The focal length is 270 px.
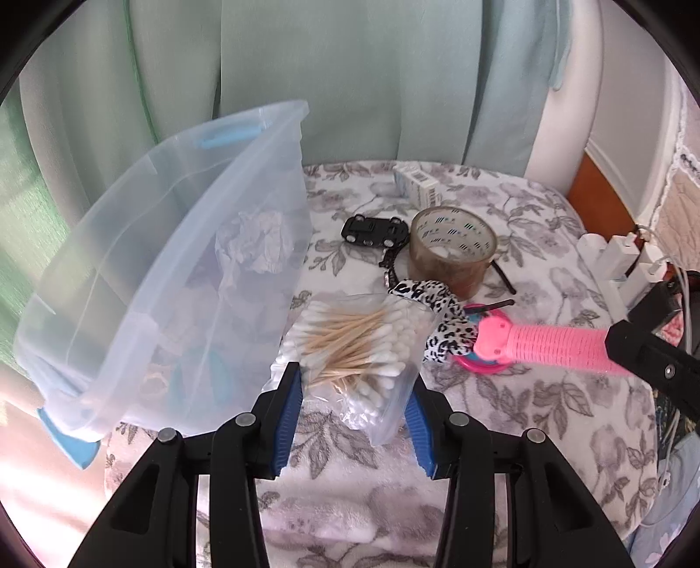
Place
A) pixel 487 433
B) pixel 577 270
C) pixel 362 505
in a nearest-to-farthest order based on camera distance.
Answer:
pixel 487 433, pixel 362 505, pixel 577 270

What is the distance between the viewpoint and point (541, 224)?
303mm

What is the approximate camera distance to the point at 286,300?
0.25 meters

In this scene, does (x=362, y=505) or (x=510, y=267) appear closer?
(x=362, y=505)

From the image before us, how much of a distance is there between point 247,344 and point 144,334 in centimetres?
10.7

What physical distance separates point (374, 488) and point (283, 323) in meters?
0.17

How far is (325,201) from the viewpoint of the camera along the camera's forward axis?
36.4 centimetres

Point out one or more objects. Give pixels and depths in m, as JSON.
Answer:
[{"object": "swab bag", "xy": [350, 350], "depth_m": 0.120}, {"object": "bin", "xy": [145, 280], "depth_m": 0.078}]

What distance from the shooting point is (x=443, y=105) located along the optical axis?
11.08 inches

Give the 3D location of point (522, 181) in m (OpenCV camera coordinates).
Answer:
(0.306, -0.209, 0.367)

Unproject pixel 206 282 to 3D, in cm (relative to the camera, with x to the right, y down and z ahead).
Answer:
(-6.8, -0.8, 11.5)

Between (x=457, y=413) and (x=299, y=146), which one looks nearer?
(x=457, y=413)

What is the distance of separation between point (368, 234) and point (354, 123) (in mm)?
204

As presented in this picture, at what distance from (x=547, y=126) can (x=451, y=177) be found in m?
0.21

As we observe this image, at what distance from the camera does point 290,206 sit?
24.2 centimetres

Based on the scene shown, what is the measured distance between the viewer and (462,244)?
0.28 meters

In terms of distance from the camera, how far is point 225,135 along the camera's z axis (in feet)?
0.77

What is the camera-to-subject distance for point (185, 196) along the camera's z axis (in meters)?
0.30
